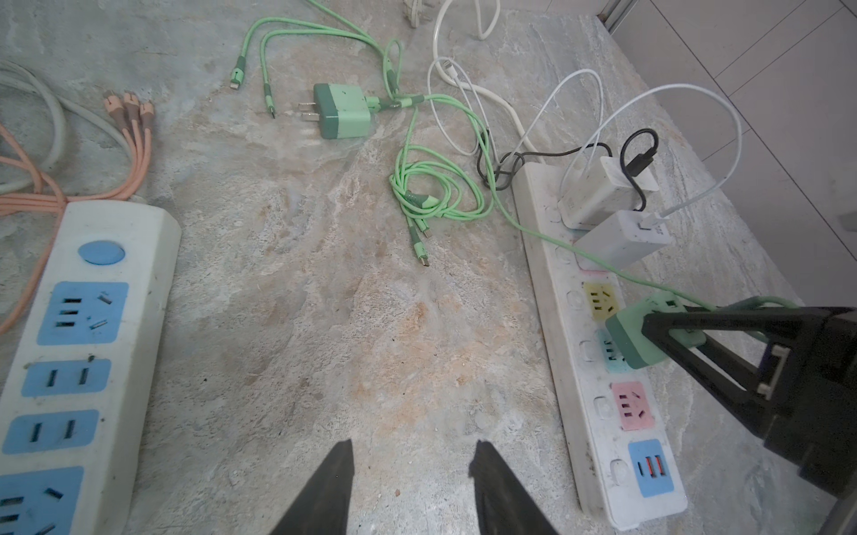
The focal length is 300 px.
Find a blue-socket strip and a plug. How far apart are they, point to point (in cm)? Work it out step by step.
Blue-socket strip: at (93, 333), depth ≈ 16.6 cm
Plug: at (632, 337), depth ≈ 22.8 cm
Difference in the image plane ≈ 34.4 cm
Depth difference = 22.8 − 16.6 = 6.2 cm
Distance = √(difference in the image plane² + depth difference²) = √(34.4² + 6.2²) = 35.0 cm
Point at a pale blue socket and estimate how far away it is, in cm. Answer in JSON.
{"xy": [607, 352], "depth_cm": 26.0}
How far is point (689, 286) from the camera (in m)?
0.368
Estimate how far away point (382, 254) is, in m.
0.265
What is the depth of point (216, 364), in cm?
20.2
